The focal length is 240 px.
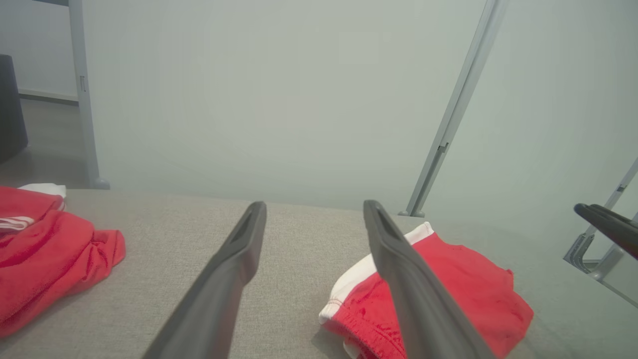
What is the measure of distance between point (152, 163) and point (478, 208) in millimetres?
1077

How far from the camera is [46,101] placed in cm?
179.9

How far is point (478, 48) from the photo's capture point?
2.193 ft

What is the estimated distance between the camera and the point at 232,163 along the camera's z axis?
0.67 meters

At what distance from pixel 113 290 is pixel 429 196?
862 mm

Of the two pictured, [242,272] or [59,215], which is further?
[59,215]

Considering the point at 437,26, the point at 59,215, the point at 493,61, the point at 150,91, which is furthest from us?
the point at 493,61

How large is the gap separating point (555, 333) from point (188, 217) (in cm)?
50.3

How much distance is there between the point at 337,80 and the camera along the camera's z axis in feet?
2.07

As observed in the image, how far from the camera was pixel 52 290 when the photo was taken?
0.596ft

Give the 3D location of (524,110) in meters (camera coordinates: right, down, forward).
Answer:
(0.653, -0.255, 0.758)

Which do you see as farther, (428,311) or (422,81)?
(422,81)

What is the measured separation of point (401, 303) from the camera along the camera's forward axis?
0.07m

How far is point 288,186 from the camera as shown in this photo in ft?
2.40

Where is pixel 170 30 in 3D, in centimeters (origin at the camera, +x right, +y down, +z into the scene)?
(-32.4, -34.9, 52.0)

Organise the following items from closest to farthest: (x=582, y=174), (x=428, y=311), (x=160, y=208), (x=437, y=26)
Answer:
1. (x=428, y=311)
2. (x=160, y=208)
3. (x=437, y=26)
4. (x=582, y=174)

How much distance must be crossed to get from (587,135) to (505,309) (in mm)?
994

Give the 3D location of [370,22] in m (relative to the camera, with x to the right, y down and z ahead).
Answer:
(0.125, -0.409, 0.589)

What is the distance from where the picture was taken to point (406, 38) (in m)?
0.62

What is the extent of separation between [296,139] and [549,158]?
2.964 ft

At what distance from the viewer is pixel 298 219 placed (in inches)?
16.30

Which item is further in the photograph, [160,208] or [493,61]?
[493,61]

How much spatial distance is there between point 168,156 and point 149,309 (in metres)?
0.52
